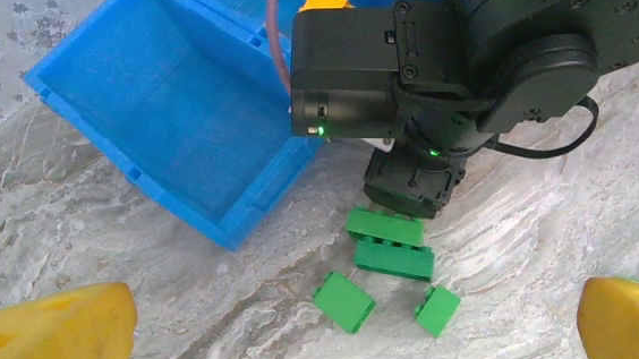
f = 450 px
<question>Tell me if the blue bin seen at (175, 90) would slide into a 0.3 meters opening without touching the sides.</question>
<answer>yes</answer>
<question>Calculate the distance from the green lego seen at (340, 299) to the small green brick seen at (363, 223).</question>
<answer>6.3 centimeters</answer>
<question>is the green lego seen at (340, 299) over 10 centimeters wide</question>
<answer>no</answer>
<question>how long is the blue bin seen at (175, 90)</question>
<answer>24.8 centimeters</answer>
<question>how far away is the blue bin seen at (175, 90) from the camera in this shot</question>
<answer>50.4 centimeters</answer>
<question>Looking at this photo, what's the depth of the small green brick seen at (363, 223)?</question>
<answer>37.3 centimeters</answer>
